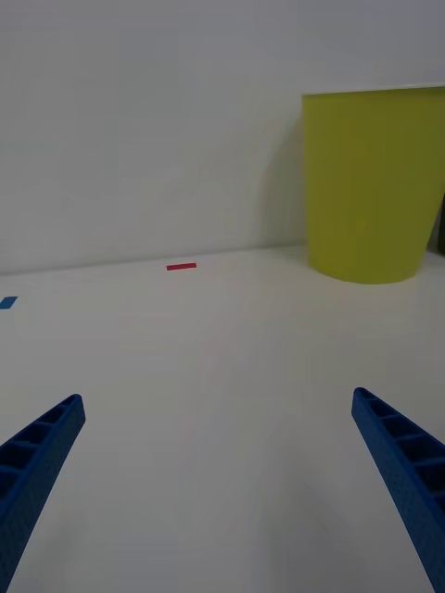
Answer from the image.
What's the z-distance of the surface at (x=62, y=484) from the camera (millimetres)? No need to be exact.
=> 245
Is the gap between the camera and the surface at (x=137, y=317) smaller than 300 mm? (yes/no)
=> No.
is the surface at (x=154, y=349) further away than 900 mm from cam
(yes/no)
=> No.
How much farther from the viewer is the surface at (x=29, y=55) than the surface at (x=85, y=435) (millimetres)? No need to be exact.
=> 177
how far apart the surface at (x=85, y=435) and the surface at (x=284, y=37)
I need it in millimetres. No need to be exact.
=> 550
